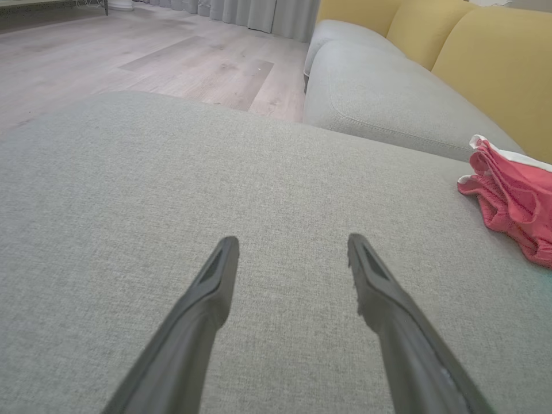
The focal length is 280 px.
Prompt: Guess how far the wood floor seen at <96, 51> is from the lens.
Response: 1.710 m

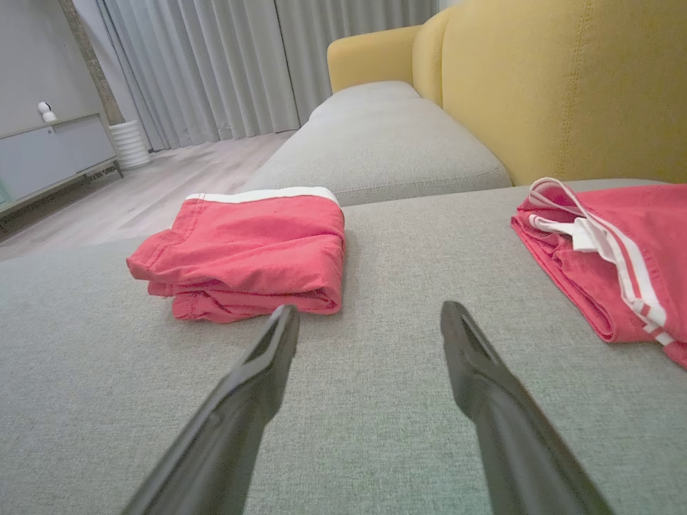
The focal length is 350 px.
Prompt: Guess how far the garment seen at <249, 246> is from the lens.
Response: 0.296 m

